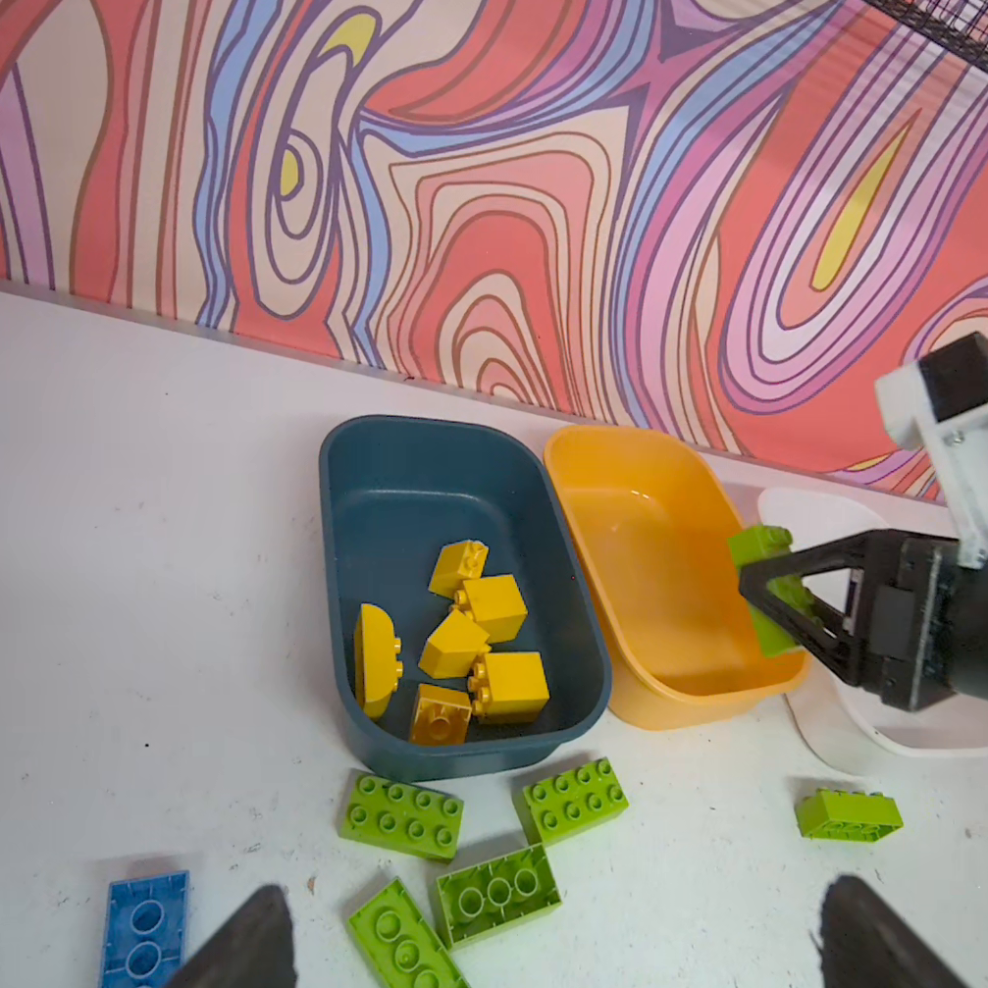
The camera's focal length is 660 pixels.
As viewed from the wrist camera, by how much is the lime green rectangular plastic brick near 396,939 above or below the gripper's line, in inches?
On the wrist cam picture, the lime green rectangular plastic brick near 396,939 is away from where the fingers aim, vertically, by 8.8 inches down.
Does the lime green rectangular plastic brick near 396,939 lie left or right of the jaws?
Horizontally, the lime green rectangular plastic brick near 396,939 is offset from the gripper to the left.
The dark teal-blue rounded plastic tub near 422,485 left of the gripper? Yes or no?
yes
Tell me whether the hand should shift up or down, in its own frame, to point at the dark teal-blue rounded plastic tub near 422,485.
In the tool frame, the vertical direction toward the dark teal-blue rounded plastic tub near 422,485 is down.
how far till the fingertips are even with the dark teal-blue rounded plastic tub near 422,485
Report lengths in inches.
Counting only the direction the gripper points, the dark teal-blue rounded plastic tub near 422,485 is ahead of the jaw tips by 16.8 inches.
